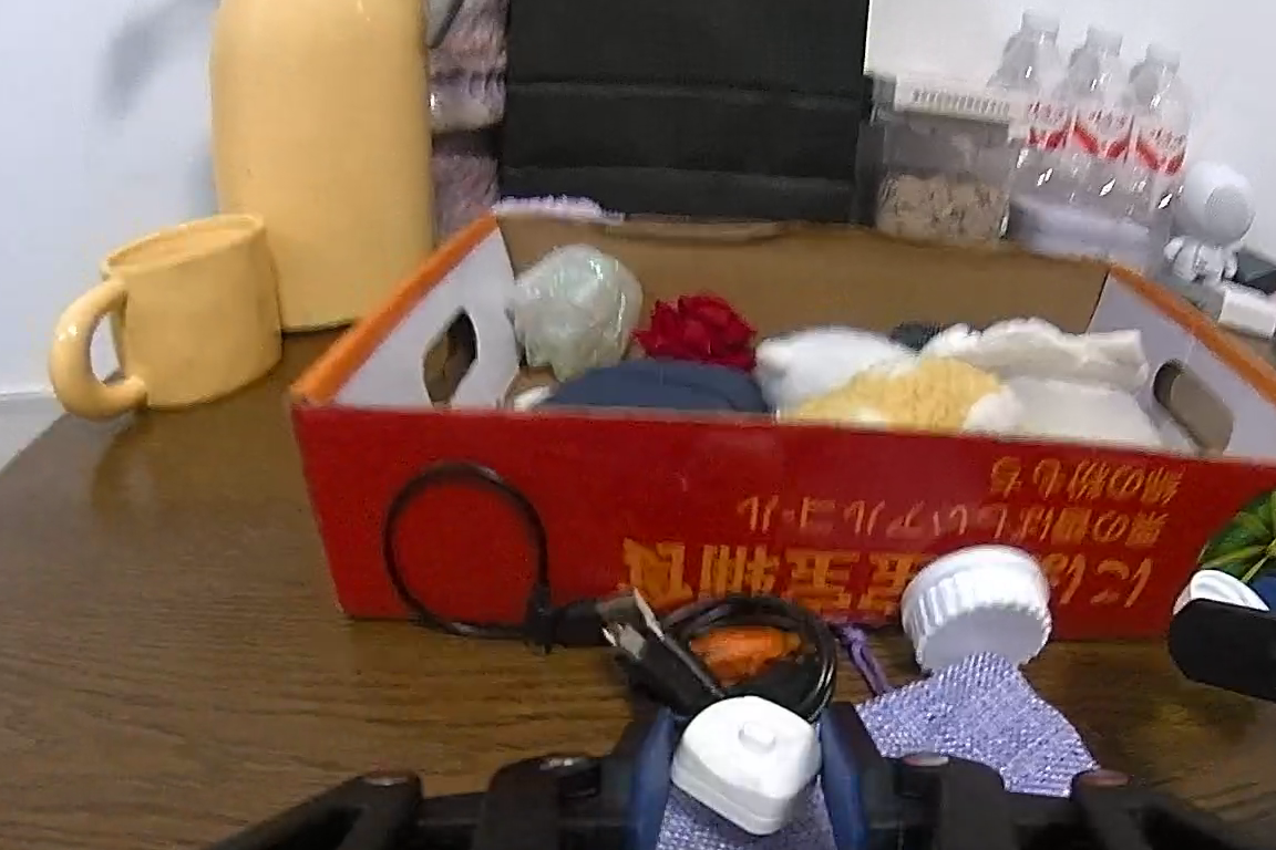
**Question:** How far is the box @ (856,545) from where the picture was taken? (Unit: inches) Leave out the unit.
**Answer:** 8.4

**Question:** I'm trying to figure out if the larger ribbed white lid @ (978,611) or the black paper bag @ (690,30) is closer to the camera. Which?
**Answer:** larger ribbed white lid

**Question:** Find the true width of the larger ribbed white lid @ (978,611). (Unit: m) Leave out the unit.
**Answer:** 0.040

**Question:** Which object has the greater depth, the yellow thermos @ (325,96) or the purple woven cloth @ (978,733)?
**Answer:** yellow thermos

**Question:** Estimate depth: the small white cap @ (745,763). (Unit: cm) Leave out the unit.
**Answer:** 14.1

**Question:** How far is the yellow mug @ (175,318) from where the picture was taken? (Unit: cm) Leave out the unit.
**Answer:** 31.4

